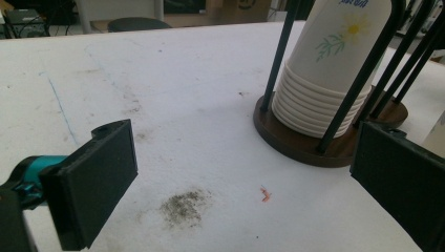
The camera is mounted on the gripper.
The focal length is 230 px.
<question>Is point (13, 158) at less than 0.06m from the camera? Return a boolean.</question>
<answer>false</answer>
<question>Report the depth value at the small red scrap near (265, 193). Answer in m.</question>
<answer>Estimated at 0.156m.</answer>
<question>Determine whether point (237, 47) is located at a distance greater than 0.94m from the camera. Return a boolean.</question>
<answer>false</answer>
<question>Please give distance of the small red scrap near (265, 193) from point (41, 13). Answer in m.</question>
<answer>The distance is about 1.781m.</answer>
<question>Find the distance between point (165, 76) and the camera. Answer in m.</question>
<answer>0.275m, roughly.</answer>
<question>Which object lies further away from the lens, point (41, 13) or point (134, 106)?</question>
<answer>Point (41, 13) is deeper.</answer>
